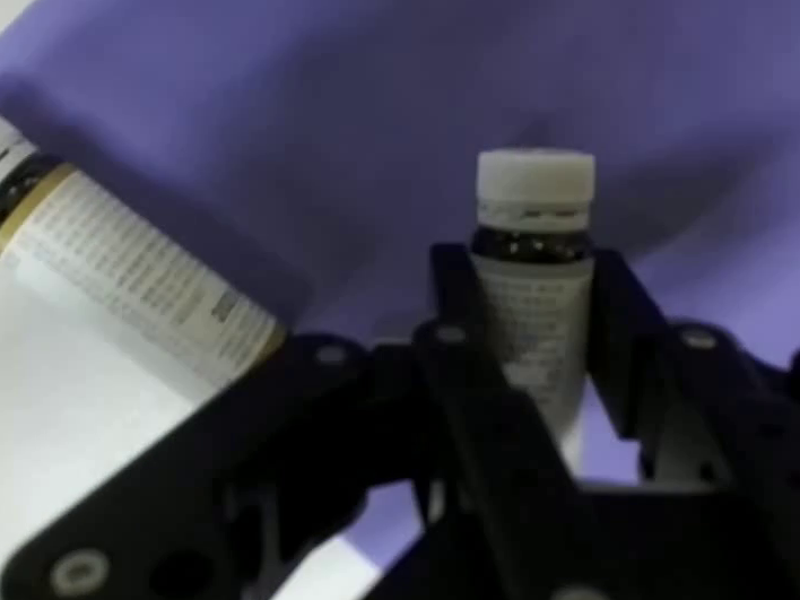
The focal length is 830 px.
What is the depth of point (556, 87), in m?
0.18
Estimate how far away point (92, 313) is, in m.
0.15
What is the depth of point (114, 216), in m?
0.16
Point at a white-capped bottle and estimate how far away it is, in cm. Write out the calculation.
Pixel: (86, 253)
Edge pixels: (59, 304), (129, 209)
Span in the image = sqrt((129 - 59)^2 + (304 - 209)^2) = 118 px
Physical span ≈ 2.2 cm
Depth = focal length * physical span / span in the image = 830 * 2.2 / 118 = 15.5 cm
